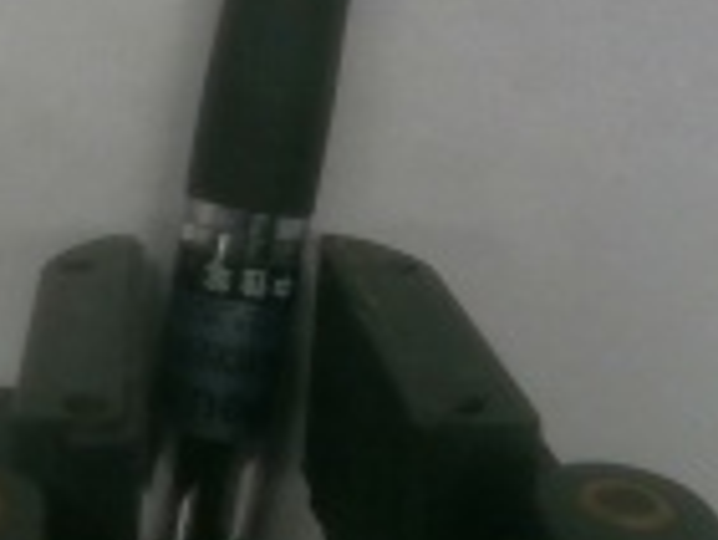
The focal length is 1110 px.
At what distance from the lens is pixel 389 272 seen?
90 mm

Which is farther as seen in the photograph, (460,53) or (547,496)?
(460,53)

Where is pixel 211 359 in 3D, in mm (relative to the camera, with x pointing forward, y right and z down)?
(90, -12, 7)

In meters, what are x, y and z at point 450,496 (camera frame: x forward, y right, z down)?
(0.073, 0.005, 0.014)

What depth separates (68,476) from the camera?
68 millimetres

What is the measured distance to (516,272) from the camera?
12.0cm

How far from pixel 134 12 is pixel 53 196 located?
20 mm

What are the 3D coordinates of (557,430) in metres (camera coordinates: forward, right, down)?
(0.124, 0.020, 0.017)

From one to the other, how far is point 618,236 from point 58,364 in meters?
0.066

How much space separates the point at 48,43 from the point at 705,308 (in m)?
0.073

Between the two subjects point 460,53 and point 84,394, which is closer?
point 84,394

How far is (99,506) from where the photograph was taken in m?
0.069

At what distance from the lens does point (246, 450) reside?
93 millimetres

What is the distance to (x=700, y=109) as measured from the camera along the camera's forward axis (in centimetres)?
12.0

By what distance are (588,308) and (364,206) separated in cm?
2.6

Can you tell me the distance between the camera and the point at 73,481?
2.68 inches

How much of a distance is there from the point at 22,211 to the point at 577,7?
59mm

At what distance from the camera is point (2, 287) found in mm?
111

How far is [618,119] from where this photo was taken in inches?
4.67
